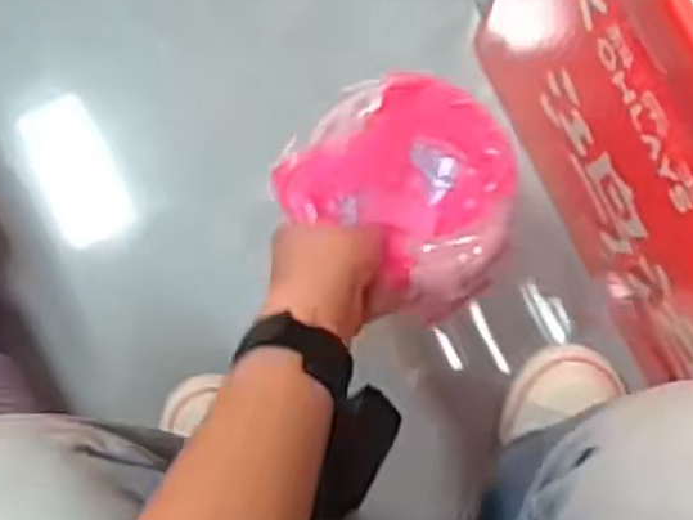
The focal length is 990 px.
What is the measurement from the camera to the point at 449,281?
631mm

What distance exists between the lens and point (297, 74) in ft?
2.93

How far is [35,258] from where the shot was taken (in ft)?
2.84

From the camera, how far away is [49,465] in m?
0.41

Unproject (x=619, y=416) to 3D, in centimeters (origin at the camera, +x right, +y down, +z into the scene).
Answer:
(11.1, 6.4, 41.9)

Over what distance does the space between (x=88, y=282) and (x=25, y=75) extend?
0.20m

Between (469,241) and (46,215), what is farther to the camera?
(46,215)

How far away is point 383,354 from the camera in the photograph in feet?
2.71

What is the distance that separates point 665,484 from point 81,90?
66.6 centimetres

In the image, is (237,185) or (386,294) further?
(237,185)

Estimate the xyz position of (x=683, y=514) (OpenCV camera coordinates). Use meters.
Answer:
(0.118, 0.089, 0.361)

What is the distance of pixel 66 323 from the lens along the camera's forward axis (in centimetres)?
86.0

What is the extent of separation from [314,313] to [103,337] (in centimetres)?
41.6

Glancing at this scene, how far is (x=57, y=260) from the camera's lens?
0.86 metres

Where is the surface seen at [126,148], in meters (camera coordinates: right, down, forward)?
(-0.199, -0.101, 0.884)

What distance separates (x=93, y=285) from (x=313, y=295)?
16.22 inches

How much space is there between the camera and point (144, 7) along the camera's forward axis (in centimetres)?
89.5

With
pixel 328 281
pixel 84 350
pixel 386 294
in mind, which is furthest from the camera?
pixel 84 350

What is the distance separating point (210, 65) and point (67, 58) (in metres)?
0.13

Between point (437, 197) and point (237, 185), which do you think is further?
point (237, 185)

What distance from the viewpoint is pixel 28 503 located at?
0.39 meters

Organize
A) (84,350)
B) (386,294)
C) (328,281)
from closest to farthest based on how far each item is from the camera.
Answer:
(328,281), (386,294), (84,350)

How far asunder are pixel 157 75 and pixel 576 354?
43.6cm
